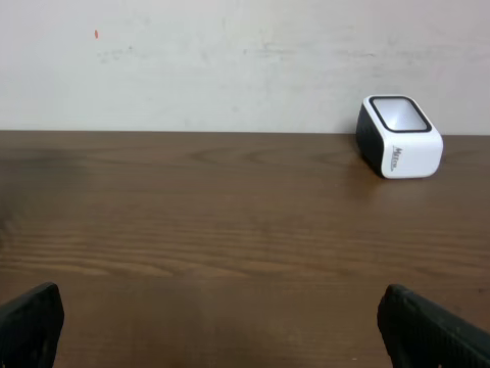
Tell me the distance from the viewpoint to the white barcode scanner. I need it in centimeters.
45.1 centimetres
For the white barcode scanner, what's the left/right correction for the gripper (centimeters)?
Right: 24.3 centimetres
